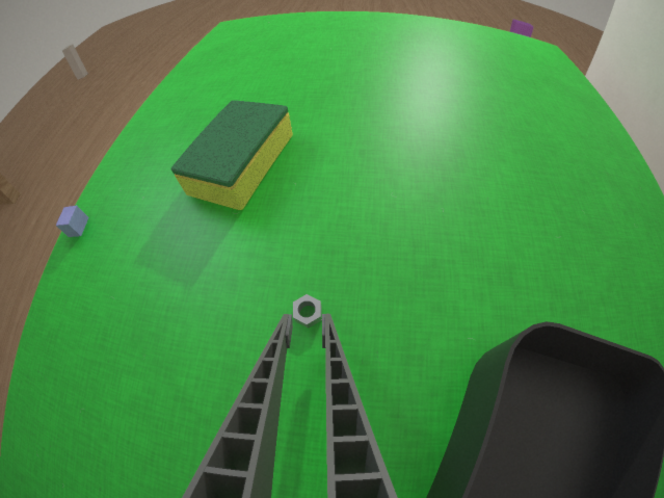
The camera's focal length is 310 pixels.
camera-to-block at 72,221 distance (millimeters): 214
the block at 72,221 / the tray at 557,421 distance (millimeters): 401
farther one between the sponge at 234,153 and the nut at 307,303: sponge
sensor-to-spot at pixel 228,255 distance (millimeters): 208
